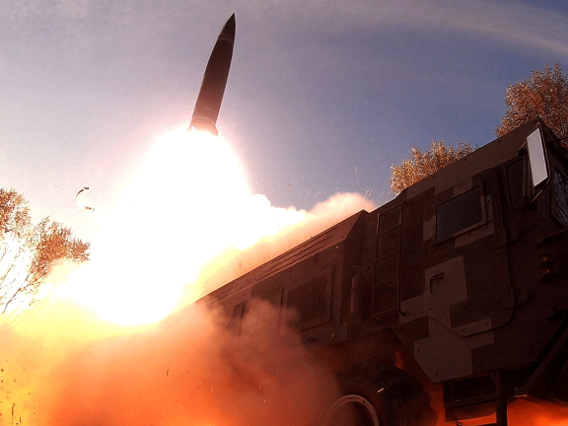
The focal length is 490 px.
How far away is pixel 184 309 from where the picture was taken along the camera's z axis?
12.1 meters

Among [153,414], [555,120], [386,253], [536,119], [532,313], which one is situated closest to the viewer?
[532,313]

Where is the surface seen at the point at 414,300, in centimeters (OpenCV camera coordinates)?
(171, 114, 632)

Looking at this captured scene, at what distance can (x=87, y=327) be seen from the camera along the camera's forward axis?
1452cm

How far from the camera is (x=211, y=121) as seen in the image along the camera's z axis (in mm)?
14432

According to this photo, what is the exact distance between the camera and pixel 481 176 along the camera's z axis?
20.9 feet

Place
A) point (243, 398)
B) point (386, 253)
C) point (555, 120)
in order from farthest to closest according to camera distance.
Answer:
1. point (555, 120)
2. point (243, 398)
3. point (386, 253)

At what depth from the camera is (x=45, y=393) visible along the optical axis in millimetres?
12116

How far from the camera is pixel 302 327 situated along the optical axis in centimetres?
806

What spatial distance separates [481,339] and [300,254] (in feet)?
13.5

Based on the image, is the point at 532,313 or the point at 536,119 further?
the point at 536,119

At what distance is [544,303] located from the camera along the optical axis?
16.4ft

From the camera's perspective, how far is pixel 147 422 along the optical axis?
35.3 ft

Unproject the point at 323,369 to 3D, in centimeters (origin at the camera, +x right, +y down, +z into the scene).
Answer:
(63, 245, 765)

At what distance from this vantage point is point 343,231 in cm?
815

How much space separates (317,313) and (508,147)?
3.81 meters

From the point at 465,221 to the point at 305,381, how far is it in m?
3.62

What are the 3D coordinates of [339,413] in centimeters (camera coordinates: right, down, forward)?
(75, 270, 656)

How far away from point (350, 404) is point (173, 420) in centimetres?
548

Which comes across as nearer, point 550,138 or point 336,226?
point 550,138

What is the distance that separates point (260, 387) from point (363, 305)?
9.65 ft

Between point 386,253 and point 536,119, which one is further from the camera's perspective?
point 386,253

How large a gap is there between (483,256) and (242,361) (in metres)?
5.27
